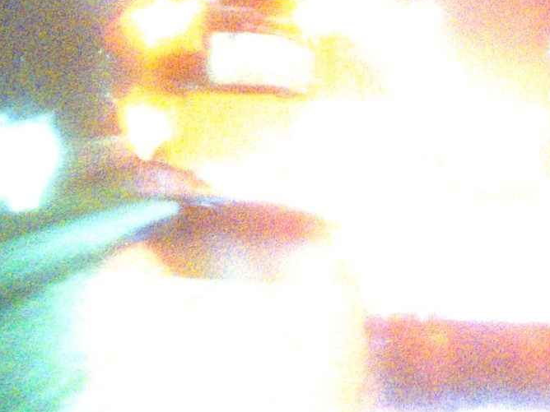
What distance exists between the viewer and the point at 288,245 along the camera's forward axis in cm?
1829

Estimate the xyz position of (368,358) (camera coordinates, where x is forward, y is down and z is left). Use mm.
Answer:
(8767, 956, -612)

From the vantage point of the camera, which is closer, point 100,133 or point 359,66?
point 359,66

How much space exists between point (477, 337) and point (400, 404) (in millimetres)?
842

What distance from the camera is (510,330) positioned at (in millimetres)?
8151

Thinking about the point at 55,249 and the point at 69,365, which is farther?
the point at 55,249

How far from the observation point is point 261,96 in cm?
1810

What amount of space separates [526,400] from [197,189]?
1090 centimetres

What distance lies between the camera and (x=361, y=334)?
869 cm

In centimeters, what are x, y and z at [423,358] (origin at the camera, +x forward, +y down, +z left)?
(846, 93, -94)

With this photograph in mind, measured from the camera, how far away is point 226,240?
18154mm

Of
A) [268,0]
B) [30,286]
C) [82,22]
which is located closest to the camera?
[30,286]

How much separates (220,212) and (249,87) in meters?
1.65

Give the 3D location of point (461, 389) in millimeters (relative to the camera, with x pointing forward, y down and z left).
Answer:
(7881, 1040, -1099)

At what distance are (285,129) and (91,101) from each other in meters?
13.8

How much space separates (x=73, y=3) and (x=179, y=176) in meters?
13.7

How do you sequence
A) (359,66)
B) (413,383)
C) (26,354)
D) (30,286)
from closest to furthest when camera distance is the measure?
(413,383), (26,354), (30,286), (359,66)

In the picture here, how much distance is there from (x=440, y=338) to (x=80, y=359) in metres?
2.42

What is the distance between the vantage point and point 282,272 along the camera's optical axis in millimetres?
18184

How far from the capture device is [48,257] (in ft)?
49.4

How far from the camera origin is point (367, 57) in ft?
84.9

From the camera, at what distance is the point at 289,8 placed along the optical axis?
708 inches

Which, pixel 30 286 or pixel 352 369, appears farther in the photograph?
pixel 30 286
